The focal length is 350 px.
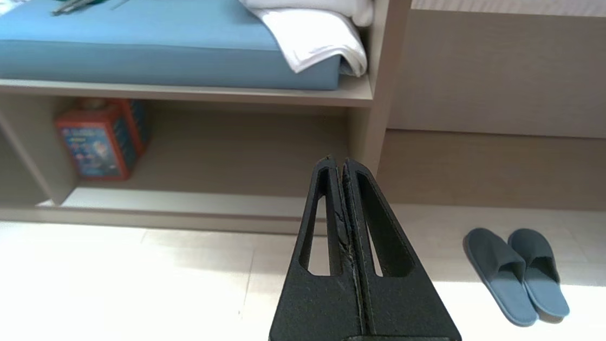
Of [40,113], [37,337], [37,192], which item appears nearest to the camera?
[37,337]

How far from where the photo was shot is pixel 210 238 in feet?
3.133

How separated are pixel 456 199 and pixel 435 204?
7.3 centimetres

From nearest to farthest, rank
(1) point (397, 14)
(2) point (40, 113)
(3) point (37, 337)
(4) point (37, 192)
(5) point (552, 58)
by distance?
(1) point (397, 14) → (3) point (37, 337) → (2) point (40, 113) → (4) point (37, 192) → (5) point (552, 58)

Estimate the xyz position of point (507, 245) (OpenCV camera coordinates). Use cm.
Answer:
(52.5, 19.2, 87.5)

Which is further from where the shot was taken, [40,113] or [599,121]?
[599,121]

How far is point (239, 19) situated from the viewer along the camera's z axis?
2.409 feet

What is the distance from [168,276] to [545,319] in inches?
35.51

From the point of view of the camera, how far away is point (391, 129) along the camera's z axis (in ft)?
4.347

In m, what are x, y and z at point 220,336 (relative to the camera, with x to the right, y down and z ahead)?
(-0.179, 0.360, 0.754)

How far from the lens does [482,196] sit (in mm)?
1071

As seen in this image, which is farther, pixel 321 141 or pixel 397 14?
pixel 321 141

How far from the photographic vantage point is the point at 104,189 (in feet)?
3.230

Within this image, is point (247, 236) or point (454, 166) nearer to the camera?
point (247, 236)

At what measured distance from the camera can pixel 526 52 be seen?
1.115m

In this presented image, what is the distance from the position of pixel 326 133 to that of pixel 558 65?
0.797m

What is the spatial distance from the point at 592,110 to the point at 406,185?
763 mm

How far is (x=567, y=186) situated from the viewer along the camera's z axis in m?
1.110

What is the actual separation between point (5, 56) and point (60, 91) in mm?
110

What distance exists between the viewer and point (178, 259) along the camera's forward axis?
0.900m

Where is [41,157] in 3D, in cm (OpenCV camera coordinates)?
(-63.5, -3.1, 86.8)

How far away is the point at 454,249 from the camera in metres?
0.930

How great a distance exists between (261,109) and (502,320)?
0.952 m
